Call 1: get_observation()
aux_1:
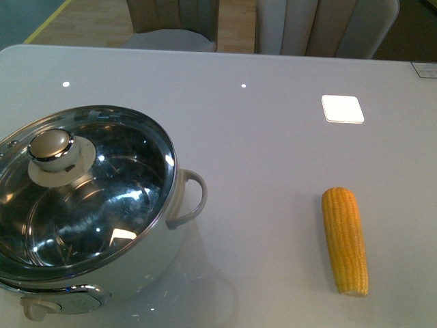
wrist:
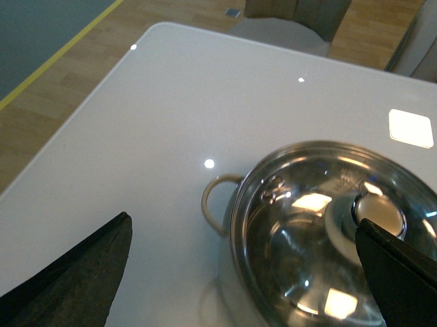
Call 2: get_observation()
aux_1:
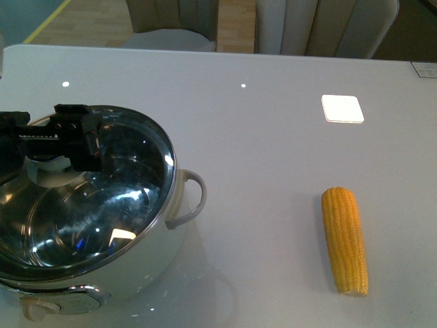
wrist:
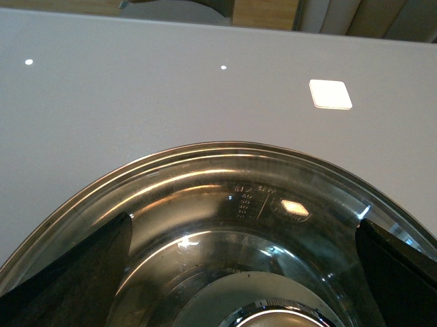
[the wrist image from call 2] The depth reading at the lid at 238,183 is eighteen centimetres.
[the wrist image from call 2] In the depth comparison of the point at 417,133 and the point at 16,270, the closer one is the point at 16,270.
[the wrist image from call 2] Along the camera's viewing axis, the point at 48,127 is thirty-six centimetres out.
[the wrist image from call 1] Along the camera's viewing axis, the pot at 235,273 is twenty-five centimetres out.
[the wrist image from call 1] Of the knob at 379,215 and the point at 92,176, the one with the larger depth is the point at 92,176.
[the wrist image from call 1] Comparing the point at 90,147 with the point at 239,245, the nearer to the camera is the point at 239,245.
